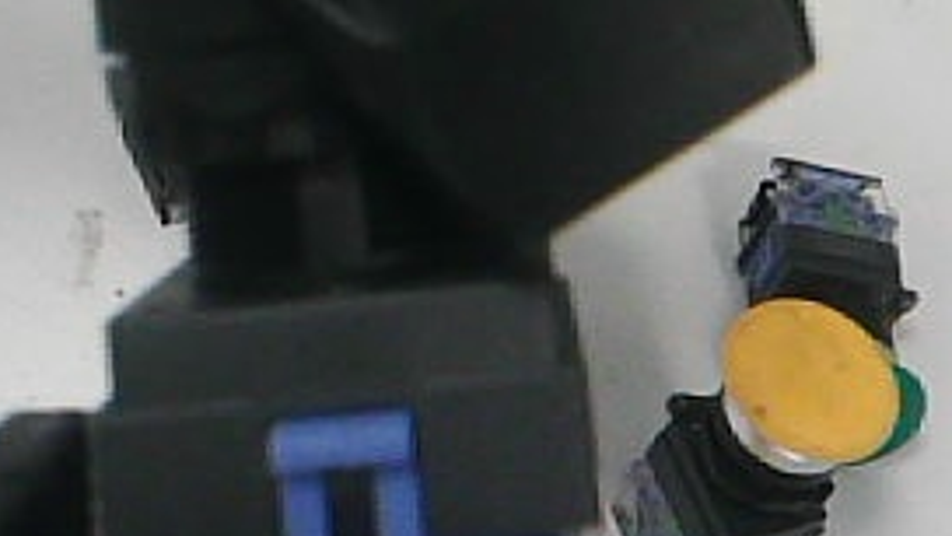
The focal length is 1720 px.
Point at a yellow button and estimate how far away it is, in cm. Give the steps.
Location: (806, 373)
Edge pixels: (745, 311), (881, 448)
Size in the image = sqrt((881 - 745)^2 + (448 - 311)^2) = 193 px
Physical size ≈ 3.9 cm
Distance from the camera = focal length * physical size / size in the image = 1720 * 3.9 / 193 = 34.8 cm
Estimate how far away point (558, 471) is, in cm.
10.3
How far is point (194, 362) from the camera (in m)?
0.10
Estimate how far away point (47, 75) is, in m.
0.43
